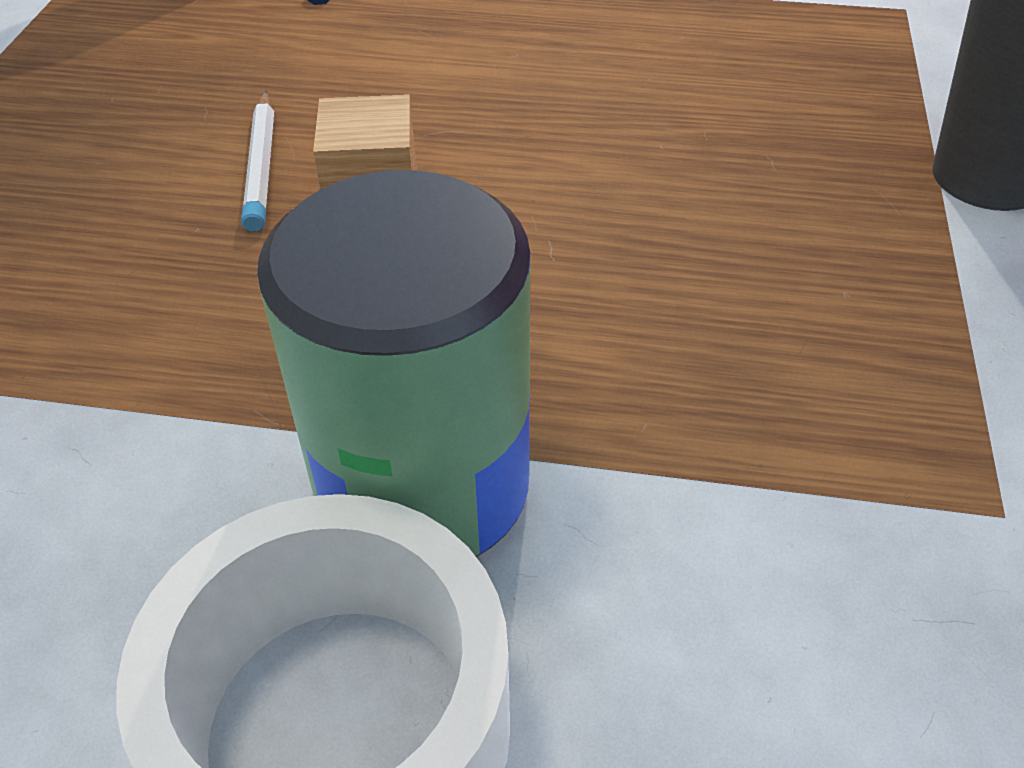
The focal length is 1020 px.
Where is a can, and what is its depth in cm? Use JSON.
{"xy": [407, 345], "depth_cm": 25.4}
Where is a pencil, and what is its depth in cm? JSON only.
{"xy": [258, 166], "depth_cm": 46.7}
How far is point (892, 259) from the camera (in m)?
0.435
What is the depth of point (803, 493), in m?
0.354
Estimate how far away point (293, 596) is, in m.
0.309
